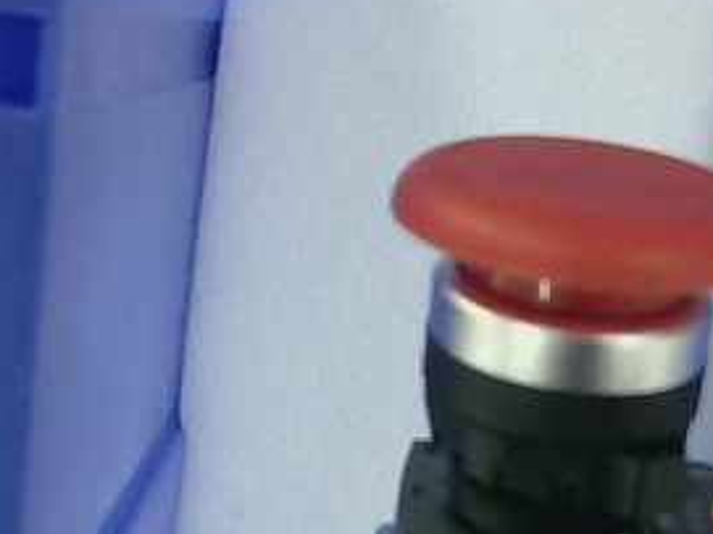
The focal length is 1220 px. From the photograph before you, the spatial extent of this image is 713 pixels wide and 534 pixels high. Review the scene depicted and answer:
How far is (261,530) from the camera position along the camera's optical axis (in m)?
0.272

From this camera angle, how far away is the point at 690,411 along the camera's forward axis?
133 millimetres

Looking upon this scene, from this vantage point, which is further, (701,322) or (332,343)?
(332,343)

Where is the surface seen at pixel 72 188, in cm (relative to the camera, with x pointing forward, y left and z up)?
(15.4, 3.5, 1.0)

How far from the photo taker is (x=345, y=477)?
269mm

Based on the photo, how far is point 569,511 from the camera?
0.129m

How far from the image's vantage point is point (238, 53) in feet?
0.825

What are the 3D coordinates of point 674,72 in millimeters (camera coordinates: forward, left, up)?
(251, -66, 41)

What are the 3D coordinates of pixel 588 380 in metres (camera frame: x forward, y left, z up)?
(0.125, -0.024, -0.012)

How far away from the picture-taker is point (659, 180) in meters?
0.140

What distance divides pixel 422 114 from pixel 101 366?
98 mm

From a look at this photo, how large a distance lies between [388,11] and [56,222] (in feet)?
0.393

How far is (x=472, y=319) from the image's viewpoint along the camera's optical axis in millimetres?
130

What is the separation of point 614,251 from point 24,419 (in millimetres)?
73

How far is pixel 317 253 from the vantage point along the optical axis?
0.260m

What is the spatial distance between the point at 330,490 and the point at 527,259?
0.154 meters

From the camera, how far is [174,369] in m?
0.257

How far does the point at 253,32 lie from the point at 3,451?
12.6 centimetres

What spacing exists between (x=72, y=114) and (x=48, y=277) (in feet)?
0.065
